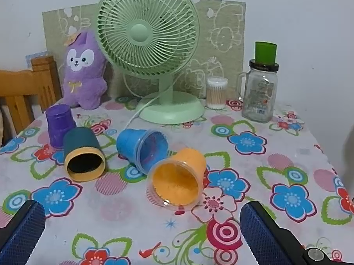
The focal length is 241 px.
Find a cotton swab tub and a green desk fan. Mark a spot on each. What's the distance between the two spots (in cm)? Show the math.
Cotton swab tub: at (216, 92), depth ≈ 58.9 cm
Green desk fan: at (150, 44), depth ≈ 43.3 cm
Difference across the image ≈ 18.7 cm
Depth difference = 58.9 − 43.3 = 15.6 cm
Straight-line distance = √(difference across the image² + depth difference²) = √(18.7² + 15.6²) = 24.4 cm
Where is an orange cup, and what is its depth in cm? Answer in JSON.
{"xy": [178, 176], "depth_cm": 35.9}
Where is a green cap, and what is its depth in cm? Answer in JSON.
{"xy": [265, 53], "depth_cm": 46.5}
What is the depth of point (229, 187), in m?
0.354
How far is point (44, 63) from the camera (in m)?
0.676
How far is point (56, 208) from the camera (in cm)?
33.6
